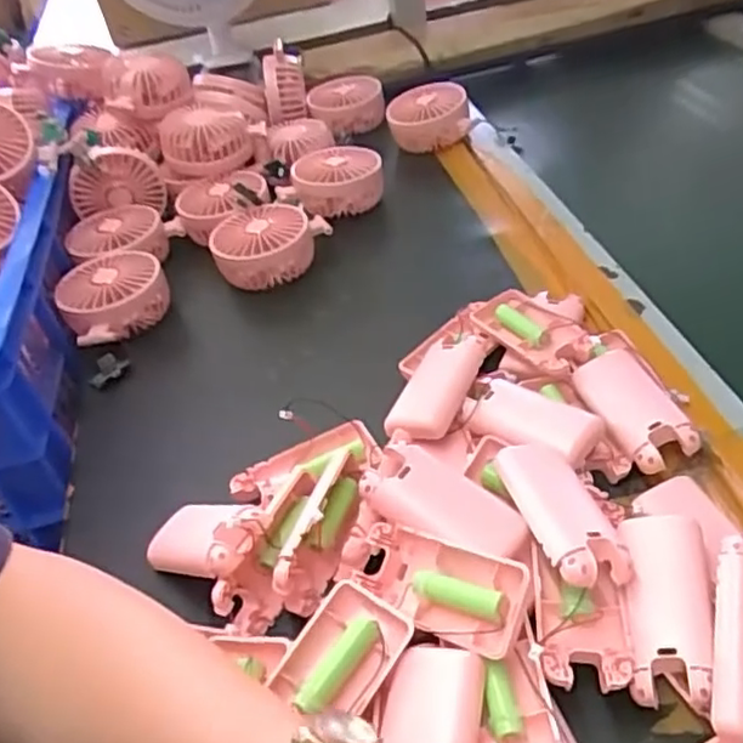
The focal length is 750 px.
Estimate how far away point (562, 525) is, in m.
0.39
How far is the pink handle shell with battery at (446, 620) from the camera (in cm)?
38.2
